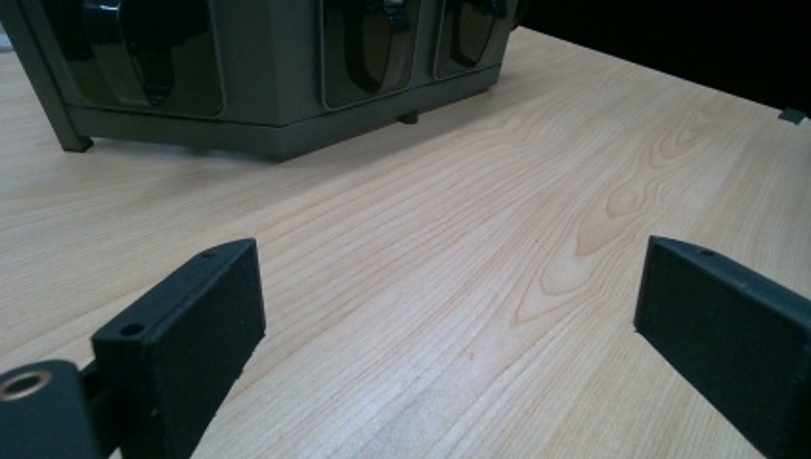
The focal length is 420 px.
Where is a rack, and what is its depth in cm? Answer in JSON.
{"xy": [266, 115], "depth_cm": 25.2}
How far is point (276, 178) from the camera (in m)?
0.268
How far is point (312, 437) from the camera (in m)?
0.147
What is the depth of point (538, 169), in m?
0.319
